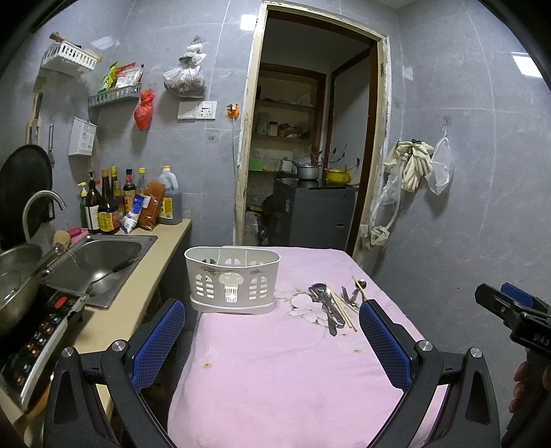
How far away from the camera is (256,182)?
7.132 ft

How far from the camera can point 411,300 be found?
879 millimetres

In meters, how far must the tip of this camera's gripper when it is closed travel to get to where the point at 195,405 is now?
0.24

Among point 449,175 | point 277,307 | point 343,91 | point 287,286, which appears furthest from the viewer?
point 343,91

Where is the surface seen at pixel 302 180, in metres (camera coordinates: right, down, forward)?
(0.243, -0.486, 1.668)

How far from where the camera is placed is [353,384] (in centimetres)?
27.3

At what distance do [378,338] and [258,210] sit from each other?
2094 millimetres

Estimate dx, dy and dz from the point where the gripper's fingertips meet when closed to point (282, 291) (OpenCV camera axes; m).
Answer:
(0.025, 0.093, 0.391)

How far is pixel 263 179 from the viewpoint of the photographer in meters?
2.18

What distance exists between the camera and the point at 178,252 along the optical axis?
0.99 metres

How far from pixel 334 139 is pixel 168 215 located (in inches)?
66.54

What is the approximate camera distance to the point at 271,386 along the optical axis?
27.3cm

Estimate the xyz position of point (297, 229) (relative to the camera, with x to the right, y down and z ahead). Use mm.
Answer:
(173, -75, 1455)

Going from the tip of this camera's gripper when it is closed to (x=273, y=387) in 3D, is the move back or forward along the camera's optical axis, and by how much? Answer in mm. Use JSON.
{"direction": "forward", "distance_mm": 140}

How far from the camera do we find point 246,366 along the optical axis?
1.009 feet

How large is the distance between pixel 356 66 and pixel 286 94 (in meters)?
0.88

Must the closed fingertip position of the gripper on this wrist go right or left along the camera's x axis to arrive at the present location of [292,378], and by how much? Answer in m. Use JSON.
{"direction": "right", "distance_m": 0.032}

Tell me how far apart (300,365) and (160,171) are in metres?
0.92

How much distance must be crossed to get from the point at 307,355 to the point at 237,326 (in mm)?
149

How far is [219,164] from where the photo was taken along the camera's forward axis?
0.88 meters

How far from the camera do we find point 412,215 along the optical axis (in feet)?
2.98

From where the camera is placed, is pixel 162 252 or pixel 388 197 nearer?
pixel 162 252

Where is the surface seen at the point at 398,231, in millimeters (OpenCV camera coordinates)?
(689, -47, 1016)

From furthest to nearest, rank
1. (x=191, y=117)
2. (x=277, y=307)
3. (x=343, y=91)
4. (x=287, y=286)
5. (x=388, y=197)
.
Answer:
1. (x=343, y=91)
2. (x=388, y=197)
3. (x=191, y=117)
4. (x=287, y=286)
5. (x=277, y=307)

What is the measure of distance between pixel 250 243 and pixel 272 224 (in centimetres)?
29.8

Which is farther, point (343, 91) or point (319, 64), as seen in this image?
point (319, 64)
